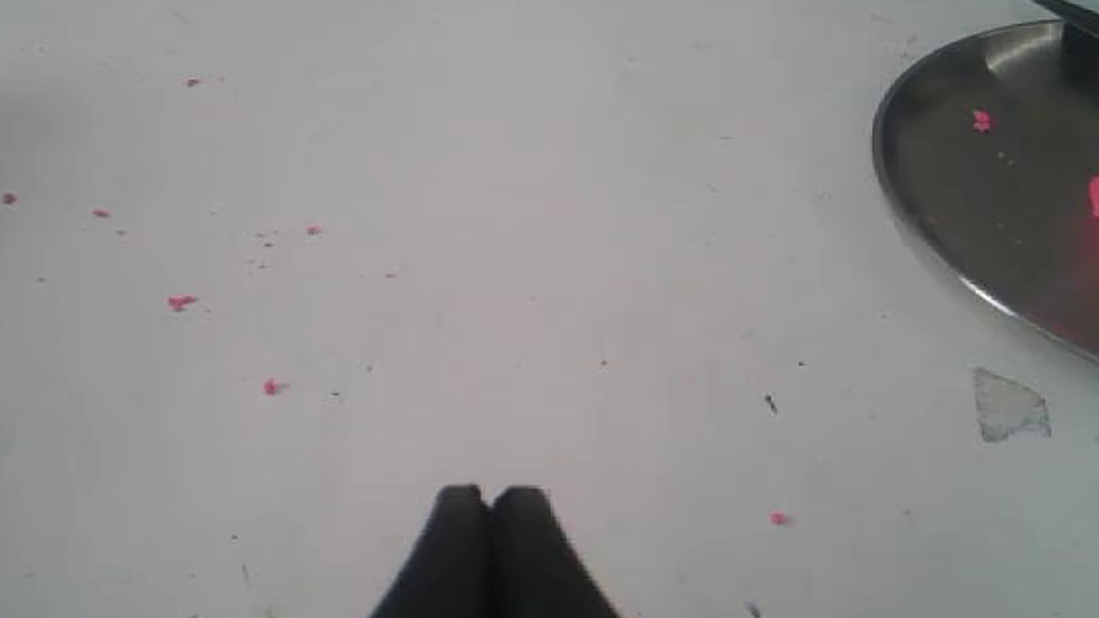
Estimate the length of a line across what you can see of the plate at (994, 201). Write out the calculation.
Physical size: about 7.9 cm
Opposite edges: (889, 194), (1088, 194)
Size in pixels = 1088 - 889 = 199 px
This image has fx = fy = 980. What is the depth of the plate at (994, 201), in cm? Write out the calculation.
Distance = focal length * physical size / size in pixels = 980 * 7.9 / 199 = 38.9 cm
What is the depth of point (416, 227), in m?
0.385
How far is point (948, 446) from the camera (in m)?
0.293
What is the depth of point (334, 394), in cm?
31.5
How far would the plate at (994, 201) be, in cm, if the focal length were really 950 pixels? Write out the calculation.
Distance = focal length * physical size / size in pixels = 950 * 7.9 / 199 = 37.7 cm
